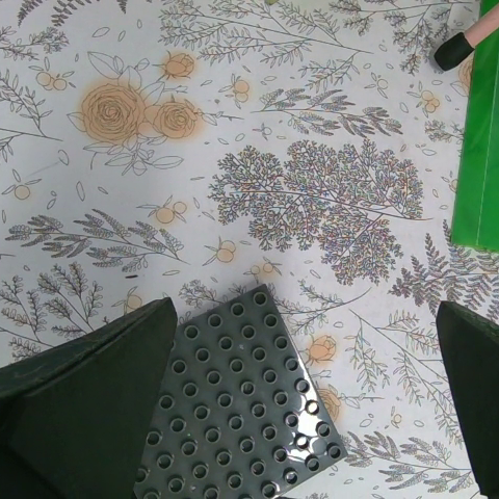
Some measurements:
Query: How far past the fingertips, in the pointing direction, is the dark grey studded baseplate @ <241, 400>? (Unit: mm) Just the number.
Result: 31
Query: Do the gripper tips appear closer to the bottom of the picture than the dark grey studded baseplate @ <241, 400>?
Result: no
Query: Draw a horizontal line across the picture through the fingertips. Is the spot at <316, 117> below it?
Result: no
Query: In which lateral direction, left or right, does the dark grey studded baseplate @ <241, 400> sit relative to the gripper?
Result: left
